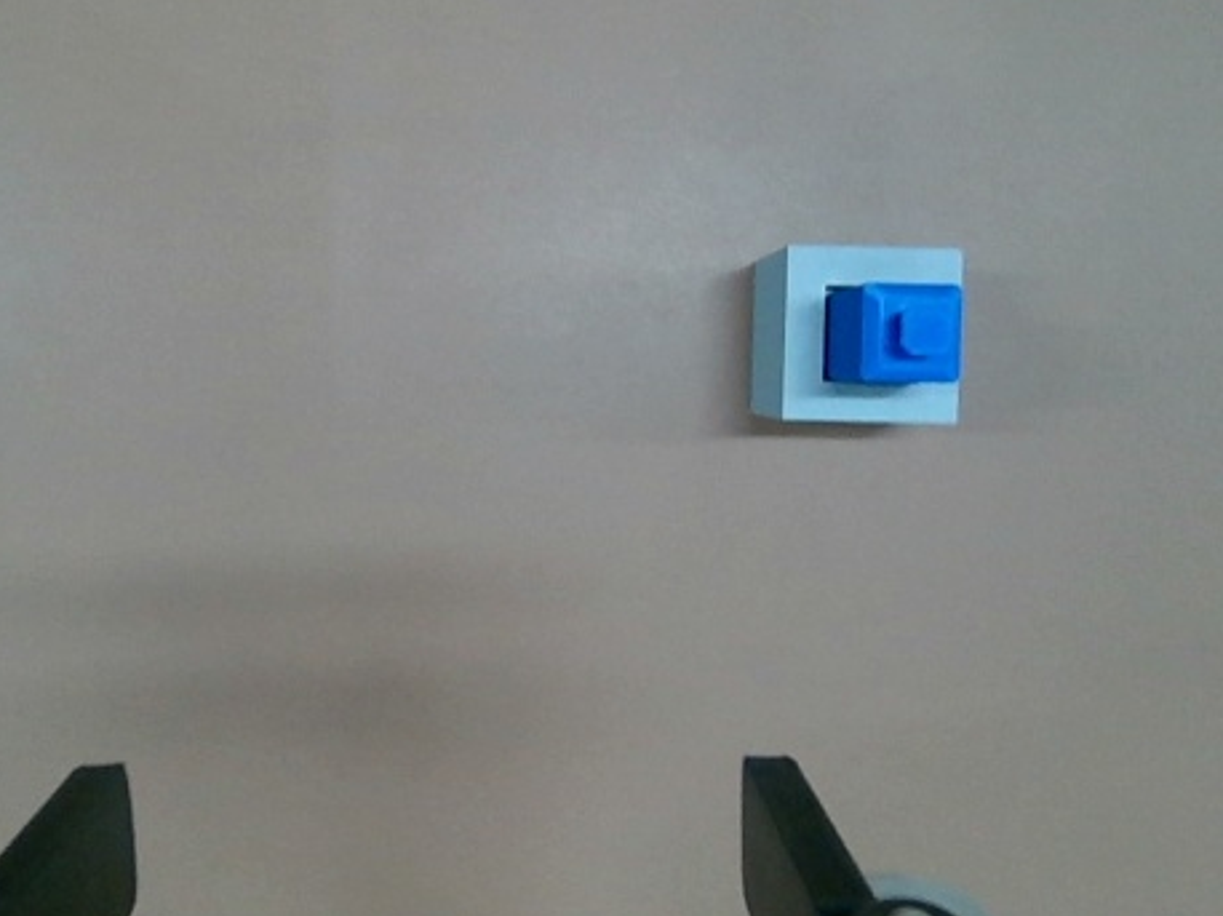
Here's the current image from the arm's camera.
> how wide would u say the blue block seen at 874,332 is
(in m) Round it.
Just about 0.05 m.
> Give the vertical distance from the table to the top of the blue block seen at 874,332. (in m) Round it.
It reaches 0.14 m.
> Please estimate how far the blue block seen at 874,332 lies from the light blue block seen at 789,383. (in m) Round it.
That's roughly 0.07 m.
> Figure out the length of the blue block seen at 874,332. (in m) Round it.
Somewhere around 0.06 m.
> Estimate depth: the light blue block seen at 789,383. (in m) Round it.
Looks like 0.53 m.
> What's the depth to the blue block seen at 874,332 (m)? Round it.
Approximately 0.47 m.
